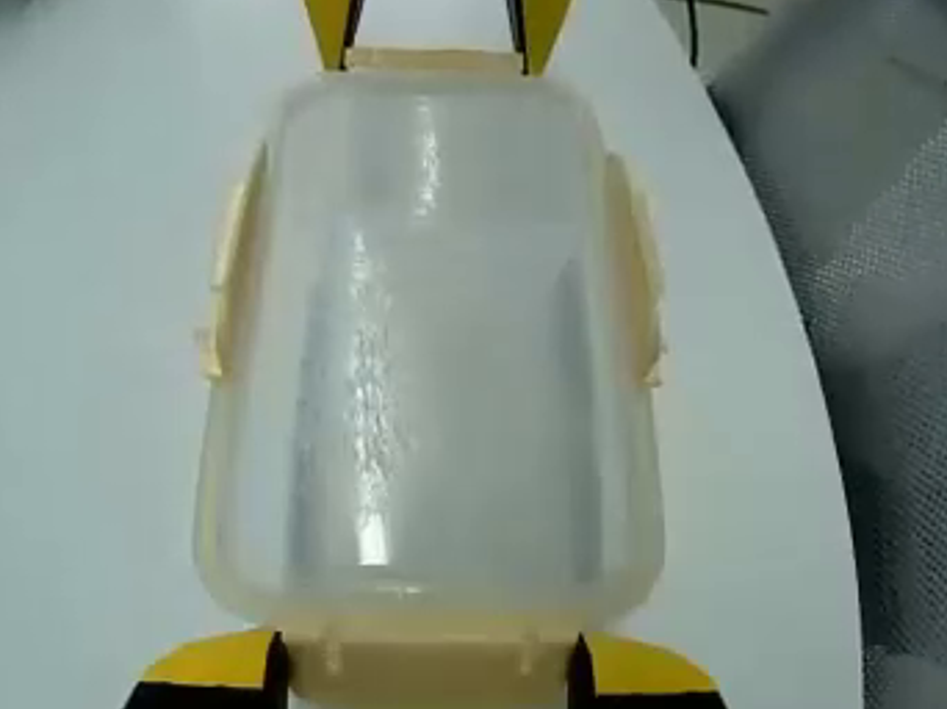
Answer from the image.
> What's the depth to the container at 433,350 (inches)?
7.6
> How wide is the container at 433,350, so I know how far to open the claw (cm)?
10.6
